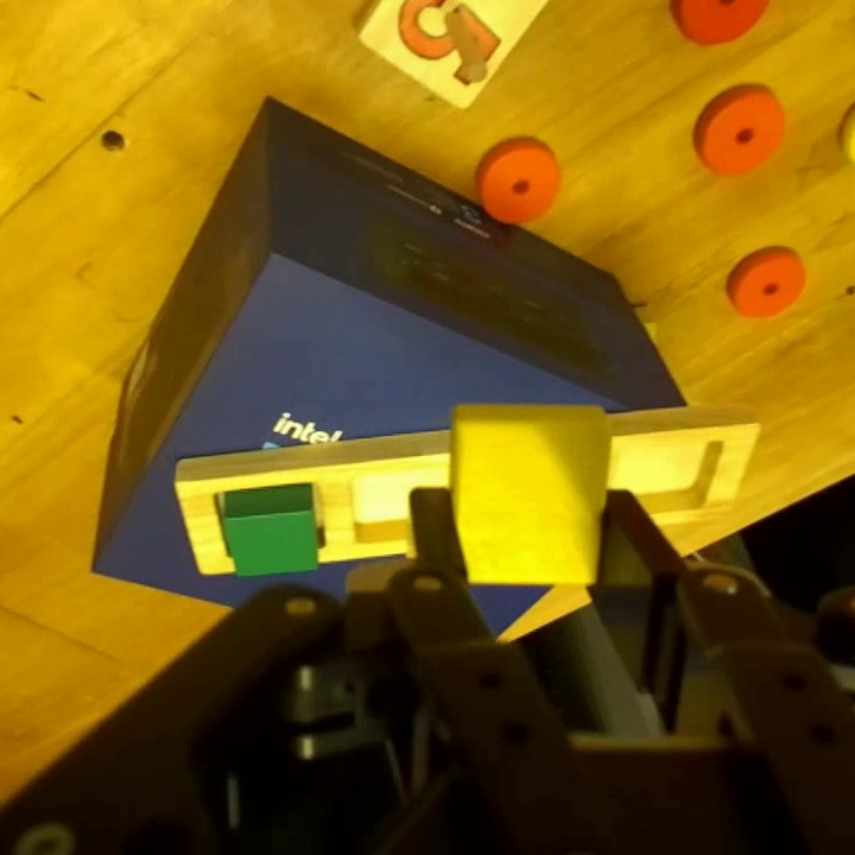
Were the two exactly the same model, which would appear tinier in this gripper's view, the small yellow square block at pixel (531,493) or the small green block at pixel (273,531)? the small green block
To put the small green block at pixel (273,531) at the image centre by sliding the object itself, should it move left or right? right
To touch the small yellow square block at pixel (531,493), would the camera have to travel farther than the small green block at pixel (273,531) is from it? no
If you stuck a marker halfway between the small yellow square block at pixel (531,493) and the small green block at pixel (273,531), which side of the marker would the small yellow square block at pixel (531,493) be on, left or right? right
